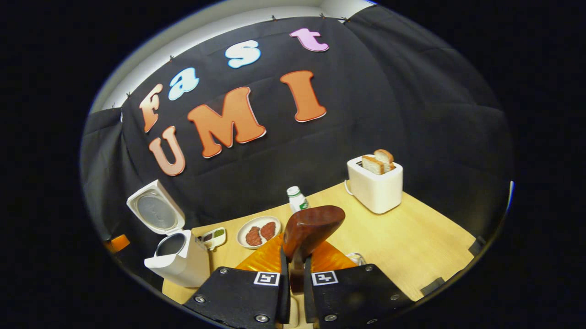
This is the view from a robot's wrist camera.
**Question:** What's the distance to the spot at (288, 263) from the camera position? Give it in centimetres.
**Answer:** 8.1 cm

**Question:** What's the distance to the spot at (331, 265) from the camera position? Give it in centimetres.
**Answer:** 7.5 cm

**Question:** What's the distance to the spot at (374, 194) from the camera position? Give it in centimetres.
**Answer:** 40.3 cm

